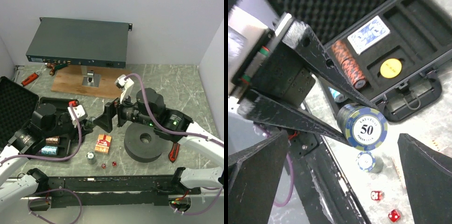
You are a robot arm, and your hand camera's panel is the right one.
Operator: Set the gripper width for the yellow disc at pixel x=390, y=68: how wide is it? In millimeters, please. Reply in plain English.
Robot: Something like 49 mm.
Operator: Tell me the actual length of the card deck at pixel x=368, y=28. In millimeters, please. Reply in plain English.
Robot: Roughly 93 mm at its longest.
